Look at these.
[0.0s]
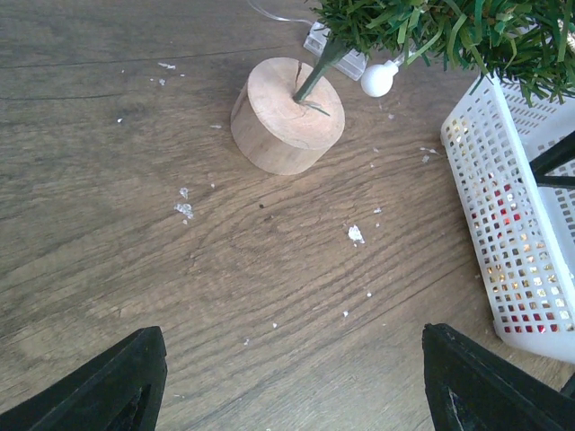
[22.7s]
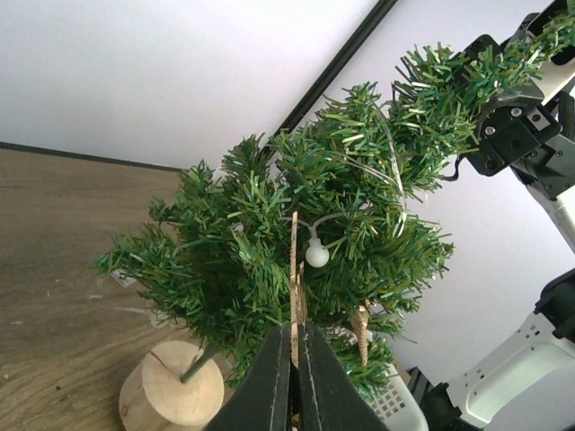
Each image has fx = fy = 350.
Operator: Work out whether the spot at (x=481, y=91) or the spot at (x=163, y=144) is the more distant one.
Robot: The spot at (x=163, y=144) is more distant.
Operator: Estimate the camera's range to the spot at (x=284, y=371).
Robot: 6.9 centimeters or so.
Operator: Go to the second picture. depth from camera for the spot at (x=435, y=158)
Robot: I'd say 25.2 centimeters.
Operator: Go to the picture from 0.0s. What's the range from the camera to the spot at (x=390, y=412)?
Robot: Roughly 29.8 centimeters from the viewpoint.
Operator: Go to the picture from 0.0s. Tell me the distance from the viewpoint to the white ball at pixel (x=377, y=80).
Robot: It's about 17.0 centimeters away.
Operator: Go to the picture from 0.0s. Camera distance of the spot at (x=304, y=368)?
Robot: Looks like 27.8 centimeters.
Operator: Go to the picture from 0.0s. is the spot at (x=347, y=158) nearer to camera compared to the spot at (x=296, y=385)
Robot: no
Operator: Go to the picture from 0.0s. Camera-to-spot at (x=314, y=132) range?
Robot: I'd say 29.9 centimeters.
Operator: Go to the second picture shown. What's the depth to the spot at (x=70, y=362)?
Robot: Depth: 37.2 centimeters.
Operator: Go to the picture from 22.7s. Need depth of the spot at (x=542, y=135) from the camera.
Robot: The camera is 28.1 centimeters from the spot at (x=542, y=135).
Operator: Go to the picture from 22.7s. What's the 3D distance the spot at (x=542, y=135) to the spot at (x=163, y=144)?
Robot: Roughly 72.5 centimeters.
